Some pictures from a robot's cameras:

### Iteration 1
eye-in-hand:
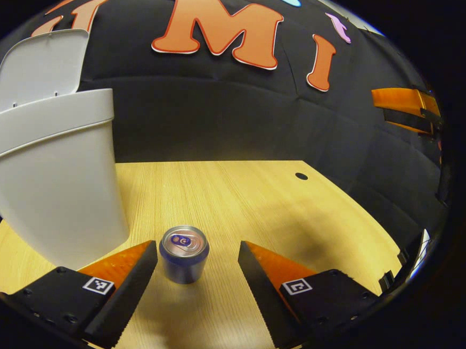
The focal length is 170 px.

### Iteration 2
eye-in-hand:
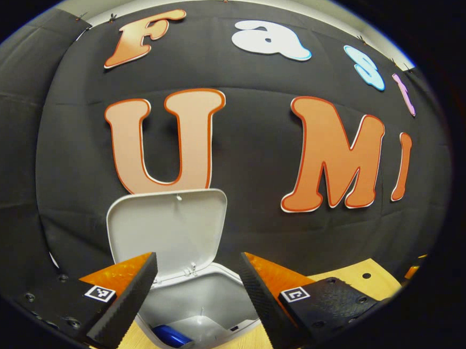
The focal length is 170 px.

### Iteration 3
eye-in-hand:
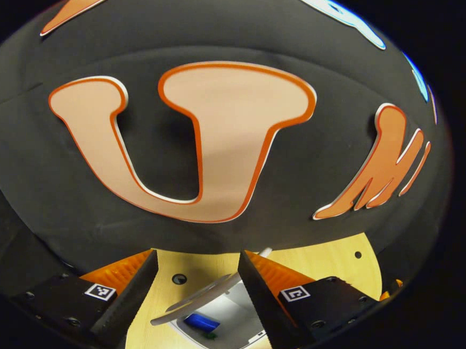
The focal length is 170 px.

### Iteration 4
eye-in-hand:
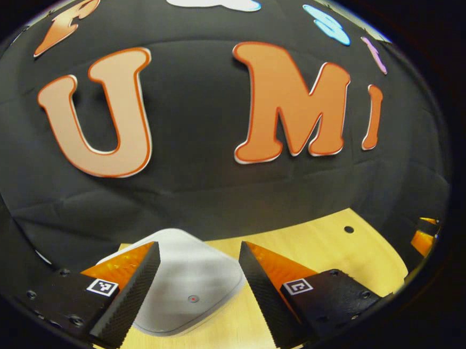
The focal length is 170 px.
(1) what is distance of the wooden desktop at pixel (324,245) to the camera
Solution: 60.1 cm
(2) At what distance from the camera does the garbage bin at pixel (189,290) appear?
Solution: 20.0 cm
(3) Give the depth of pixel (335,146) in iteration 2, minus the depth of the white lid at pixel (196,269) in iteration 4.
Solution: 15.3 cm
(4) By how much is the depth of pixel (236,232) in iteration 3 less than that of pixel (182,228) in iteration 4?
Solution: 10.4 cm
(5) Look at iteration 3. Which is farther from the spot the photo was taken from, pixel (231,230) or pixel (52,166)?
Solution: pixel (231,230)
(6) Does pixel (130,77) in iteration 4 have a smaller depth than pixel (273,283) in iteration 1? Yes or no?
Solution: no
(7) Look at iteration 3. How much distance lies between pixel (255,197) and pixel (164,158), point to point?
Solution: 18.5 cm
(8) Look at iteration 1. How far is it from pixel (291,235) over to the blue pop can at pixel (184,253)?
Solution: 30.0 cm
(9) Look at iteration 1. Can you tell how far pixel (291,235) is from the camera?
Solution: 38.3 cm
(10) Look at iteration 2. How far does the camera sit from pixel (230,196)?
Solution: 42.4 cm
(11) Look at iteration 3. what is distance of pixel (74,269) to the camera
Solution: 37.1 cm
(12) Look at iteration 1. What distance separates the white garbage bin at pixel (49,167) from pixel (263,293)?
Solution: 24.0 cm
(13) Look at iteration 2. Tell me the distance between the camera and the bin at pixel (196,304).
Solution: 32.6 cm
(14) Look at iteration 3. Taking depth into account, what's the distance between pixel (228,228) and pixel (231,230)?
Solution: 1.3 cm
